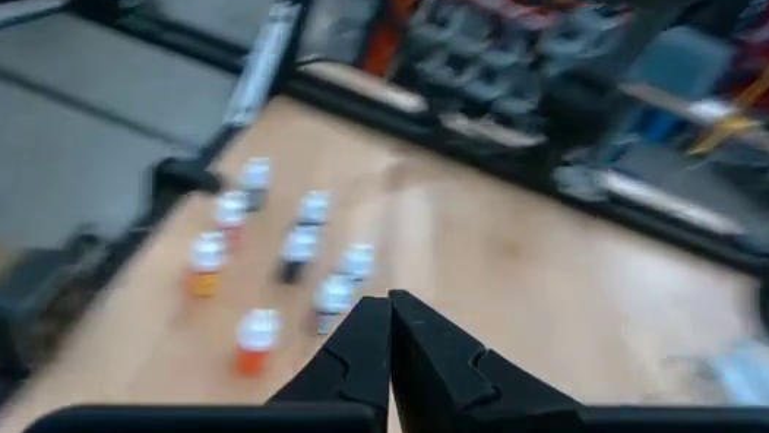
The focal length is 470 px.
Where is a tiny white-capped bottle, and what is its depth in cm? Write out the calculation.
Location: (256, 171)
Edge pixels: (255, 158), (255, 209)
Size in pixels = 209 - 158 = 51 px
Physical size ≈ 4.5 cm
Distance = focal length × physical size / size in pixels = 470 × 4.5 / 51 = 41.5 cm
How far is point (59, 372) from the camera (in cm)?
25.1
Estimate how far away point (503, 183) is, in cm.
61.3
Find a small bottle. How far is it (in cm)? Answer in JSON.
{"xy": [259, 328], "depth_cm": 26.8}
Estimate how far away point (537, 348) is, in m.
0.39
